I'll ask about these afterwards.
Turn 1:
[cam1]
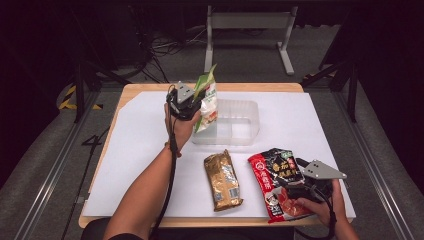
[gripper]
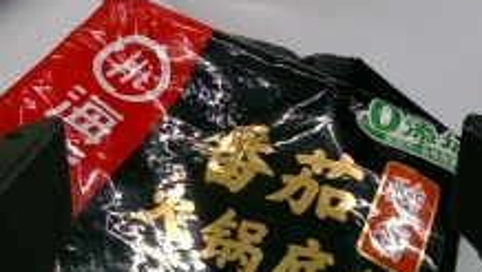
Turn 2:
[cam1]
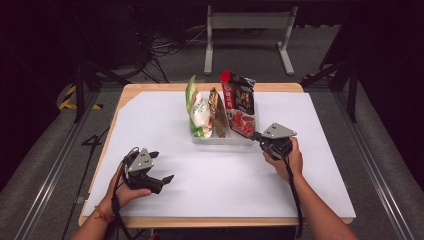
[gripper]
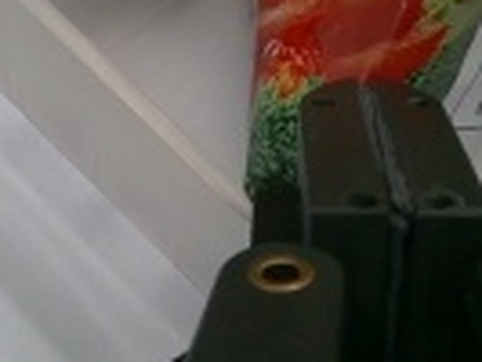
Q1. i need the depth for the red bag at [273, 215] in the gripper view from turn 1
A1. Approximately 13.5 centimetres.

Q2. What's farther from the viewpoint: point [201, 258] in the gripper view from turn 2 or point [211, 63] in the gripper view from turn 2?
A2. Point [211, 63] in the gripper view from turn 2.

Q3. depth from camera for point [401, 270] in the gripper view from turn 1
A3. Approximately 12.8 centimetres.

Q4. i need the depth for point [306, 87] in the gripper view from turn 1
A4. Approximately 16.0 centimetres.

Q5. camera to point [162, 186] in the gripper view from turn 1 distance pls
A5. Approximately 14.0 centimetres.

